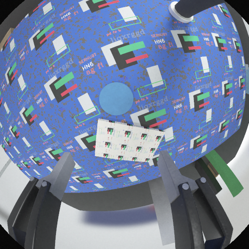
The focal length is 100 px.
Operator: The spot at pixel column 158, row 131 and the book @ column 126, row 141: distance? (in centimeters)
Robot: 11.5
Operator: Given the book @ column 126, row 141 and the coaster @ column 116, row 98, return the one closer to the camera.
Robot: coaster
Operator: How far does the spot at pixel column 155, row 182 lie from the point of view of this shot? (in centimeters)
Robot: 158.9
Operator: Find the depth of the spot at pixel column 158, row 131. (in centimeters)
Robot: 32.9
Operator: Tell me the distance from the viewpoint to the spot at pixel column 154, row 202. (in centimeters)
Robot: 125.0
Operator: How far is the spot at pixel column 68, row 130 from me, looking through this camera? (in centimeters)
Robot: 31.9
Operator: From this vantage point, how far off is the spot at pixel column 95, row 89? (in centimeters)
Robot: 26.3
